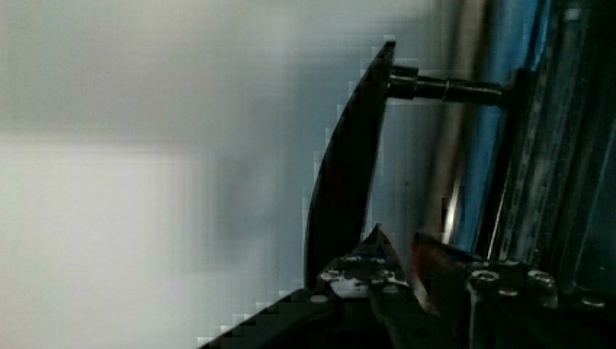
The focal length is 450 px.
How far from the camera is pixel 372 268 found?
5.12 inches

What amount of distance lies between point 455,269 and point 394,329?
0.059 m

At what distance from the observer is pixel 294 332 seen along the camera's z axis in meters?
0.094

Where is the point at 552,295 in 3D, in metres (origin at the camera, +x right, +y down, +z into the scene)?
(0.059, 0.032, 0.113)

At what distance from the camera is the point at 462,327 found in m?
0.131

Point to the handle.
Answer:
(349, 175)

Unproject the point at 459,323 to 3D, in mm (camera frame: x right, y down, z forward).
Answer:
(42, 46, 133)

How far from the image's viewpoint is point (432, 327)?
8.7cm

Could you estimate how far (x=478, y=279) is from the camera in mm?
125

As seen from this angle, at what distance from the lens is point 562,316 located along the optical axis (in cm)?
9.4

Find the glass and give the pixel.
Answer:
[493,146]

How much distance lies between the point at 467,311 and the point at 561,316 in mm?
37

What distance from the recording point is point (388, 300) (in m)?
0.107

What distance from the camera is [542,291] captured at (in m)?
0.115
